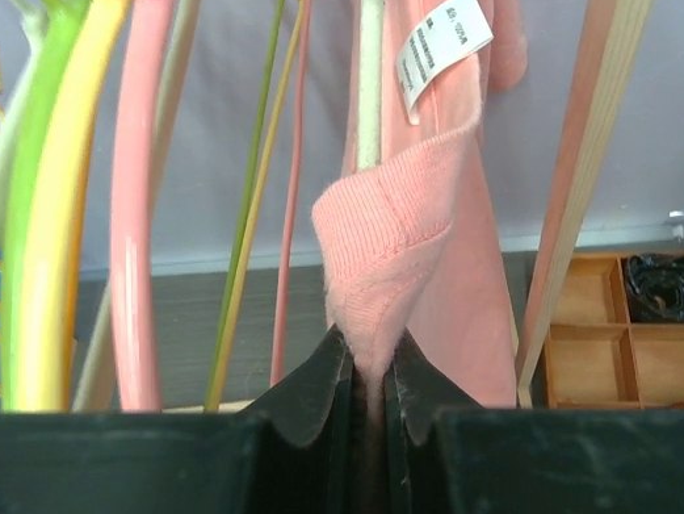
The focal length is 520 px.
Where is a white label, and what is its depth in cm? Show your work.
Pixel: (454, 30)
Opposite edges: (402, 91), (478, 5)
Apparent size = √((478 - 402)² + (91 - 5)²) = 115 px
Real size ≈ 3.1 cm
Distance from the camera = focal length · real size / apparent size = 520 · 3.1 / 115 = 14.0 cm
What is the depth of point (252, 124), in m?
0.517
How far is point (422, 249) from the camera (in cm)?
11.0
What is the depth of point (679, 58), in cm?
44.5
